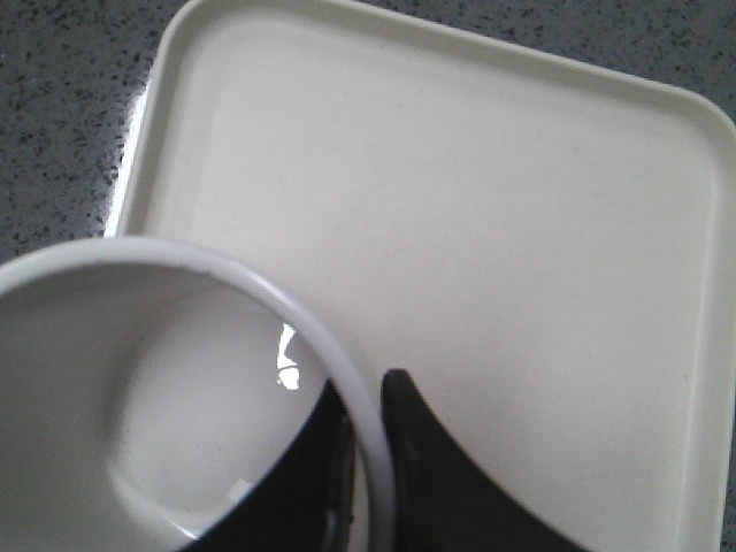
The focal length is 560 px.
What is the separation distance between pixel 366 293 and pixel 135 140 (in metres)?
0.094

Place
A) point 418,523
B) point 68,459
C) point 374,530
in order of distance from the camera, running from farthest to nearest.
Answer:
point 68,459 > point 374,530 > point 418,523

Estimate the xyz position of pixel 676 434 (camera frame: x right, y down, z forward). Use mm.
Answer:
(117, 64, 214)

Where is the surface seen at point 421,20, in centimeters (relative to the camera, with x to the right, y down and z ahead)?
(2.0, -8.6, 20.2)

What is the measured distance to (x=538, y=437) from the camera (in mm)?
205

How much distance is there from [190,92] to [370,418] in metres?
0.143

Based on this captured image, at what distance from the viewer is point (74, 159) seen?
18.7 cm

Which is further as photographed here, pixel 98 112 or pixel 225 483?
pixel 98 112

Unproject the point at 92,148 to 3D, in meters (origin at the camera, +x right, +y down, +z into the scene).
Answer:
(-0.090, -0.038, 0.189)

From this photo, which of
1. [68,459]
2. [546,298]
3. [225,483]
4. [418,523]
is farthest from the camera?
[546,298]

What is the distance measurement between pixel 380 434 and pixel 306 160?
0.125 m

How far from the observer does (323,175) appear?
0.656 feet

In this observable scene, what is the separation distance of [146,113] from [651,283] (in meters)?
0.191

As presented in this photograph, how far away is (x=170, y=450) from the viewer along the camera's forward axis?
0.530ft

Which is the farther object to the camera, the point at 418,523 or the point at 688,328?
the point at 688,328

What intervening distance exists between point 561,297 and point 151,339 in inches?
5.63

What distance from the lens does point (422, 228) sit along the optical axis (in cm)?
20.4

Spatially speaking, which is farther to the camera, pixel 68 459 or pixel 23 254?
pixel 23 254

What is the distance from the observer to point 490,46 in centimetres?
20.5

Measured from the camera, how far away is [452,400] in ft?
0.658

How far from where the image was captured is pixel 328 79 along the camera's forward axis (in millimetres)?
203

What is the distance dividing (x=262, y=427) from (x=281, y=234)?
65 mm

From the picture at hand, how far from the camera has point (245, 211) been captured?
19.4cm
